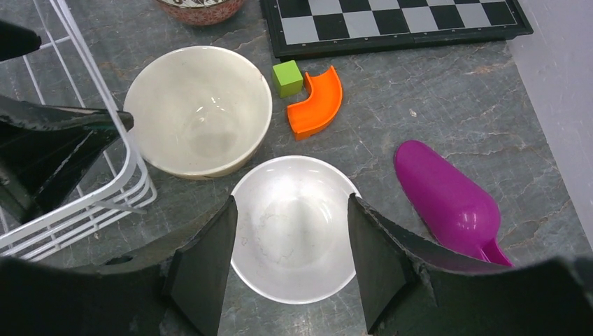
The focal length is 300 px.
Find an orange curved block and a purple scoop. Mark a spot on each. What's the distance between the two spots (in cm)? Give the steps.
Orange curved block: at (312, 113), depth ≈ 30.3 cm
Purple scoop: at (454, 204), depth ≈ 26.3 cm
Difference in the image plane ≈ 15.0 cm
Depth difference = 30.3 − 26.3 = 4.0 cm
Distance = √(difference in the image plane² + depth difference²) = √(15.0² + 4.0²) = 15.5 cm
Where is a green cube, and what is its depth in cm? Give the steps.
Pixel: (287, 76)
Edges: (283, 63), (292, 95)
Size in the image = √((292 − 283)² + (95 − 63)²) = 33 px
Physical size ≈ 3.3 cm
Distance = focal length × physical size ÷ size in the image = 300 × 3.3 ÷ 33 = 30.0 cm
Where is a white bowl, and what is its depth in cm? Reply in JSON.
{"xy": [198, 103], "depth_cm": 29.1}
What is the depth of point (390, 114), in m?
0.327
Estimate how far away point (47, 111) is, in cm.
14.2
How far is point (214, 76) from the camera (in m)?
0.278
